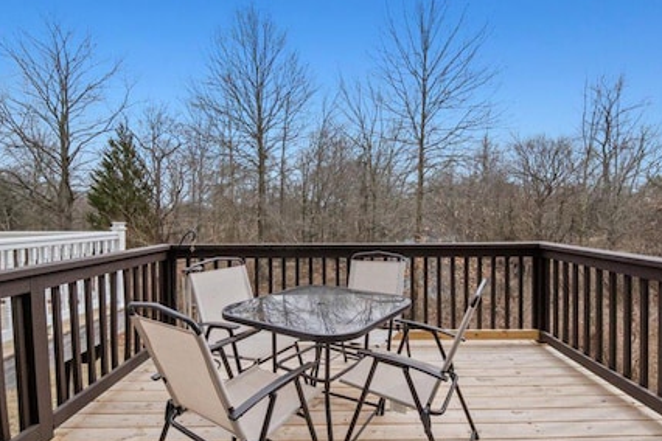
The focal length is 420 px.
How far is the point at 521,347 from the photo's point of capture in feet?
12.7

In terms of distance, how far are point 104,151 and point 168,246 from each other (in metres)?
5.51

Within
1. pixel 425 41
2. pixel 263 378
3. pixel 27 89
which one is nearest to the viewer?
pixel 263 378

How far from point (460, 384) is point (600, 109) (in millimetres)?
6246

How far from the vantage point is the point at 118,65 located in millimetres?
8303

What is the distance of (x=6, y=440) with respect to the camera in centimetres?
221

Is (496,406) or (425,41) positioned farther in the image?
(425,41)

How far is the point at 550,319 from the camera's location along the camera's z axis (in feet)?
12.8

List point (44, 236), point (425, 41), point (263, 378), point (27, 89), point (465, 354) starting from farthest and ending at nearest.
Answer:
point (27, 89) → point (425, 41) → point (44, 236) → point (465, 354) → point (263, 378)

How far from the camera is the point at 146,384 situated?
10.5ft

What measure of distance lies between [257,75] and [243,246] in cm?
438

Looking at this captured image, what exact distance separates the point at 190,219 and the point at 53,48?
4268mm

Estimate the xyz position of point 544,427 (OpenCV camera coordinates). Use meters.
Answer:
(1.24, 1.20, 2.44)

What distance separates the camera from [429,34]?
22.7 feet

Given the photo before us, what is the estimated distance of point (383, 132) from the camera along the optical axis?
281 inches

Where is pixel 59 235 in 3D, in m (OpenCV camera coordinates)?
(-3.34, 0.17, 5.37)

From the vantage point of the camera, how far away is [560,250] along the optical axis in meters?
3.65

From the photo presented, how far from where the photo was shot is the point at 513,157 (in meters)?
7.20

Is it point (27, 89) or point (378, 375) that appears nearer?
point (378, 375)

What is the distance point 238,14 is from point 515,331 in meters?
6.57

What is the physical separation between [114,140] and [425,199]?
241 inches

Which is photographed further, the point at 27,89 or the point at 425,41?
the point at 27,89

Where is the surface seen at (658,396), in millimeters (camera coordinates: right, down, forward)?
(2017, 1079, 2561)
